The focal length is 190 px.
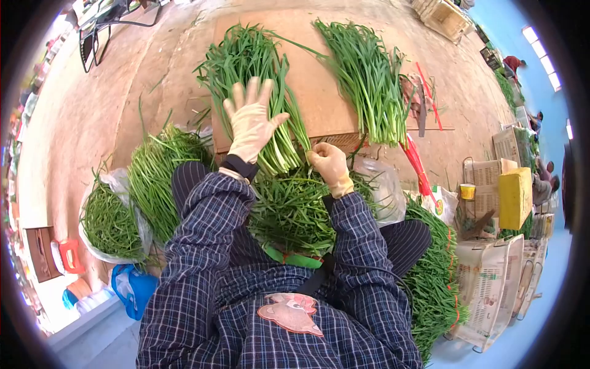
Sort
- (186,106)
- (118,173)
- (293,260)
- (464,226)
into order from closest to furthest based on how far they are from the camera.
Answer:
(293,260) → (118,173) → (186,106) → (464,226)

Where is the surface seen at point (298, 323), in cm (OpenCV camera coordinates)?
(1.2, 17.4, 19.3)

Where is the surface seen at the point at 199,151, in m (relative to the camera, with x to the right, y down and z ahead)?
(-0.377, -0.147, 0.716)

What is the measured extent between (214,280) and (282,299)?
0.374 feet

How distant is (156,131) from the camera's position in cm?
80.6

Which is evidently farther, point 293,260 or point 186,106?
point 186,106

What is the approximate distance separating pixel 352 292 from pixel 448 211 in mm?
1172

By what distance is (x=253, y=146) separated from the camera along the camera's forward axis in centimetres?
34.6

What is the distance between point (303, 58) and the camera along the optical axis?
1.607ft

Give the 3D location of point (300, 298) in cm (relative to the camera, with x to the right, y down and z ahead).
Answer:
(1.8, 18.3, 26.9)

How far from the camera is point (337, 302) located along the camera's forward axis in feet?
1.174

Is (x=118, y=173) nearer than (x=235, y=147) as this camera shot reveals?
No

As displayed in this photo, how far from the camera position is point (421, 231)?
404mm

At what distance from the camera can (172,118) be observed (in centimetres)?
82.0

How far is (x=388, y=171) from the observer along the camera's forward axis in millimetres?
631

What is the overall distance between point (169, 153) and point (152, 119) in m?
0.390

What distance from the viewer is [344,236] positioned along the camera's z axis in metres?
0.366

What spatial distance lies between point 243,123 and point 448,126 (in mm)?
777

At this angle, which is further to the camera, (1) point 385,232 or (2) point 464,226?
(2) point 464,226

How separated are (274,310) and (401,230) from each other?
1.332ft

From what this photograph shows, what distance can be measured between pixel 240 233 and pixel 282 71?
44.6cm

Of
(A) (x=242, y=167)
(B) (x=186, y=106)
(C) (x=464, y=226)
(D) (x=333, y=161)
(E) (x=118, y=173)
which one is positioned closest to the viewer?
(A) (x=242, y=167)

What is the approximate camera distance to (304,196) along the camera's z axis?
601mm
